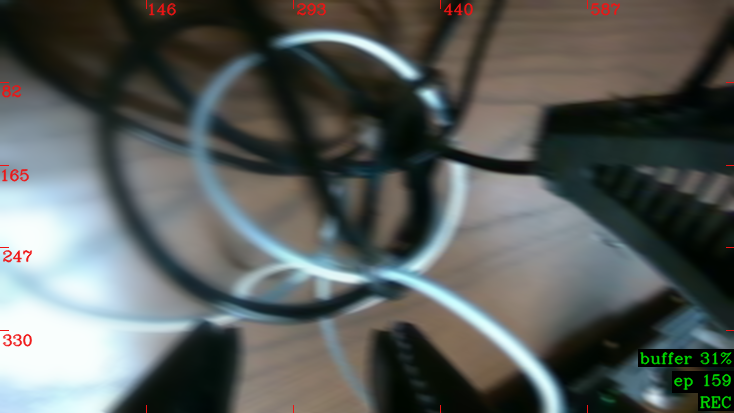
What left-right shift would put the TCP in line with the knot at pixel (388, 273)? Right 3.3 cm
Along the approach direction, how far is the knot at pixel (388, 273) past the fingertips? 9.2 cm
